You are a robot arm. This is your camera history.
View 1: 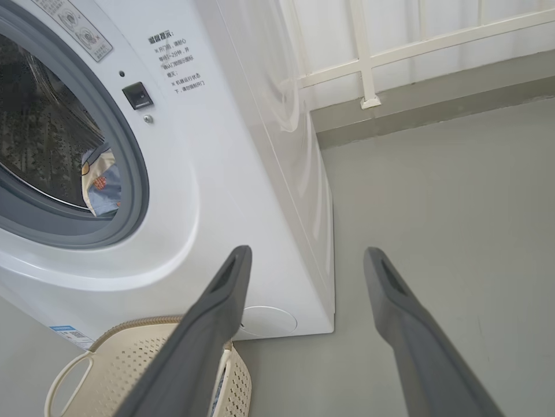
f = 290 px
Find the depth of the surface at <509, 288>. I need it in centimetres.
41.0

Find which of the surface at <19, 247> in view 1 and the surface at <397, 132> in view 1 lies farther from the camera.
surface at <397, 132> in view 1

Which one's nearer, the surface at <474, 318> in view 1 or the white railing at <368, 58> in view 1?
surface at <474, 318> in view 1

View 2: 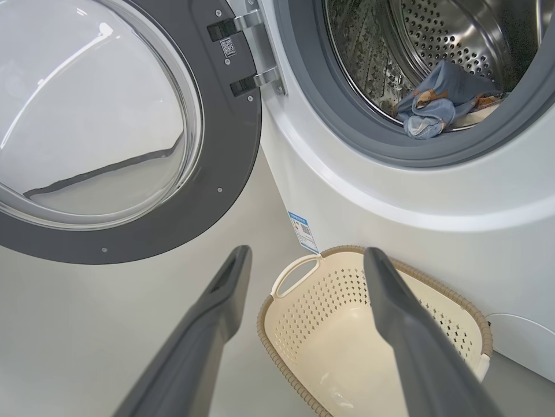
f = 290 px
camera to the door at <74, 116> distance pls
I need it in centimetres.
34.5

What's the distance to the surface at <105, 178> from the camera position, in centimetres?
39.6

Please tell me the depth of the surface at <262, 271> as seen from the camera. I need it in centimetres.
66.9

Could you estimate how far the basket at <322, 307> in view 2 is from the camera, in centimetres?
49.2

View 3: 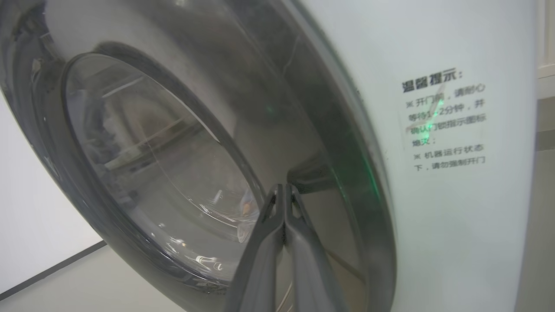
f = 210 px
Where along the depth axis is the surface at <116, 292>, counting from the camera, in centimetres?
74.8

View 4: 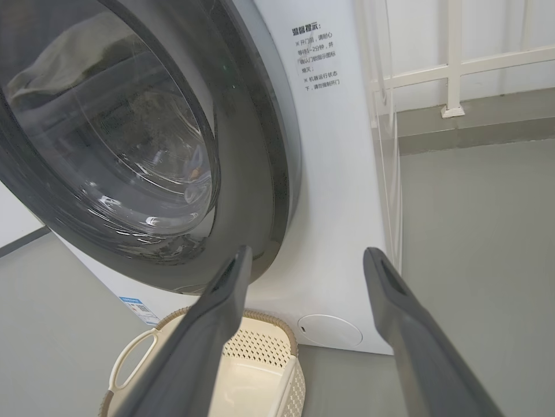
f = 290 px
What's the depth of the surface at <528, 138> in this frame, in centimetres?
73.5

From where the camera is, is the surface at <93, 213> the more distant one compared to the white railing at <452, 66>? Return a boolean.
False

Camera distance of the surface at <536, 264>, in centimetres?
46.1

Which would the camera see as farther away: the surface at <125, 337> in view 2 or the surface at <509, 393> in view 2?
surface at <125, 337> in view 2

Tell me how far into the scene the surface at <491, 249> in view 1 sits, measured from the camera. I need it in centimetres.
47.2

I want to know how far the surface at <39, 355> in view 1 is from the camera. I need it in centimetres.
69.0

